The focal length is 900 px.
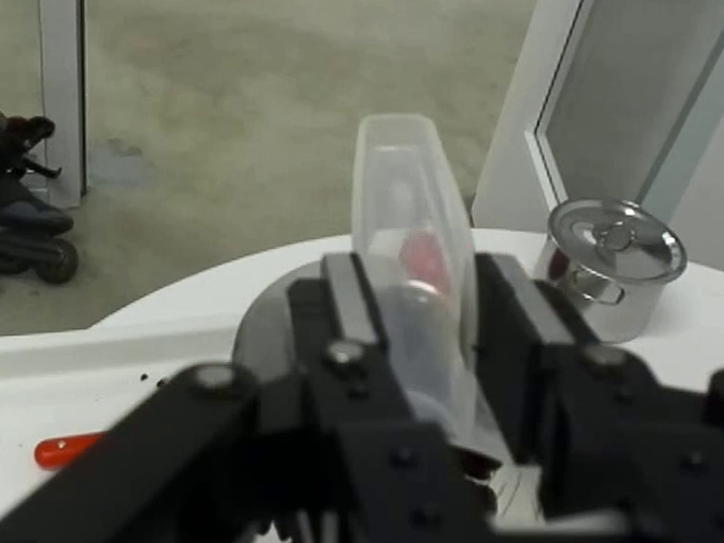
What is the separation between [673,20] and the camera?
54.70 inches

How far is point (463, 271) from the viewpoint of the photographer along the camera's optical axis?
0.181 m

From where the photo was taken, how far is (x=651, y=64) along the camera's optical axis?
1454mm

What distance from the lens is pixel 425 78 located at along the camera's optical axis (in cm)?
248.0

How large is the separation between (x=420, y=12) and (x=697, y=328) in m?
2.259

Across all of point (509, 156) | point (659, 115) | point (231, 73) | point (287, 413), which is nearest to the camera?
point (287, 413)

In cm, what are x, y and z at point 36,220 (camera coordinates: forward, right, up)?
(157.8, -59.6, 9.3)

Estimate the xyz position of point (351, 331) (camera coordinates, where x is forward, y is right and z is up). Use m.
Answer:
(0.141, -0.002, -0.009)

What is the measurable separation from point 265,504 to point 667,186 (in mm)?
1393

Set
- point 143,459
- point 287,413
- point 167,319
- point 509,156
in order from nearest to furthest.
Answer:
point 143,459 < point 287,413 < point 167,319 < point 509,156

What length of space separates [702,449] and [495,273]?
6.2 cm

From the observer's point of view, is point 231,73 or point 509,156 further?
point 231,73

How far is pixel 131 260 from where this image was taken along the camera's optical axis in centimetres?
169.9

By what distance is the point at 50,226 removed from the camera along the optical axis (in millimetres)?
1589

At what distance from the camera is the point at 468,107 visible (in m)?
2.388

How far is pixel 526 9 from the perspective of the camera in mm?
2986

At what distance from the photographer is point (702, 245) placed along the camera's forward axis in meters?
1.060

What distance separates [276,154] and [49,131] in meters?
0.583

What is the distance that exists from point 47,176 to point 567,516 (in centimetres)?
168.0

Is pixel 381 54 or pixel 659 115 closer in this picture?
pixel 659 115

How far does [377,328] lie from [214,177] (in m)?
1.846

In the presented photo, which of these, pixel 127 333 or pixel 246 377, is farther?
pixel 127 333

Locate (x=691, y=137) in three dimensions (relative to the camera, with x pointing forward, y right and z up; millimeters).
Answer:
(1370, 476, 199)
